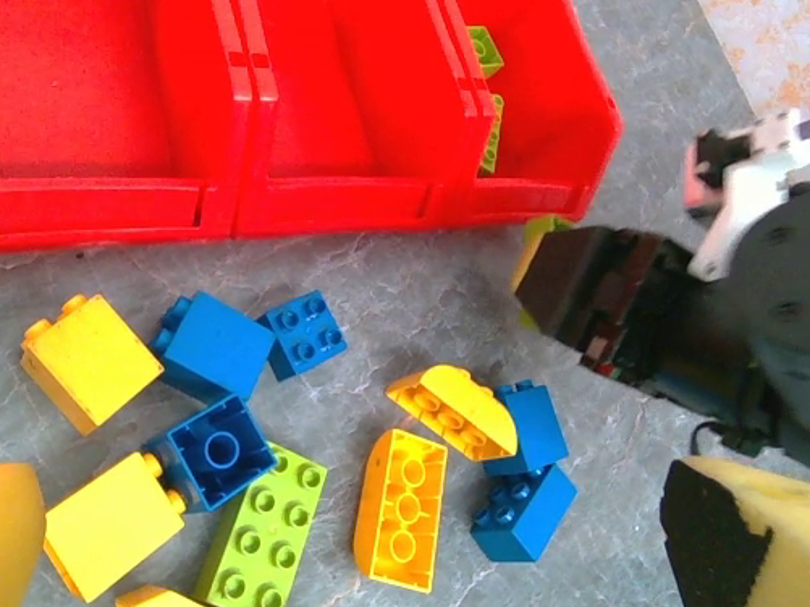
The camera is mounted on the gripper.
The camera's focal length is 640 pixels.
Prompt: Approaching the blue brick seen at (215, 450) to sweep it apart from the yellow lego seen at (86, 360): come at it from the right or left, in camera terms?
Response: left

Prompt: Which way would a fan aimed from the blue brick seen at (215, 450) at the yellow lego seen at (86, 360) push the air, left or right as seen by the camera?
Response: left

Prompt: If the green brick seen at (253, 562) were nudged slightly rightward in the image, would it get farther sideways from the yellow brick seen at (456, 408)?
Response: no

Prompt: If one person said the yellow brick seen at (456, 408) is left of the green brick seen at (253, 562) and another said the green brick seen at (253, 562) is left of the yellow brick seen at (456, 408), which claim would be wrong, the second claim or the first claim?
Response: the first claim

